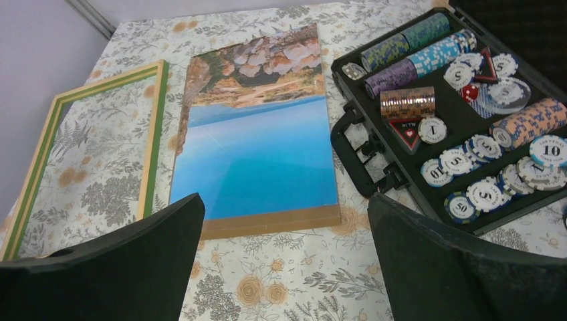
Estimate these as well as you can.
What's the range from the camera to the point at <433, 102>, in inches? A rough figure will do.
15 inches
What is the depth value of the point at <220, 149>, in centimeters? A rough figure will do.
54 centimeters
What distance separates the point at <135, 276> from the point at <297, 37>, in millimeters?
601 millimeters
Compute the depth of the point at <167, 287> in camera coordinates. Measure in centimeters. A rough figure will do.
11 centimeters
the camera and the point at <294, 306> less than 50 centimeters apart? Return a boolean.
true
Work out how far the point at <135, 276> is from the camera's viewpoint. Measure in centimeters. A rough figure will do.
8 centimeters
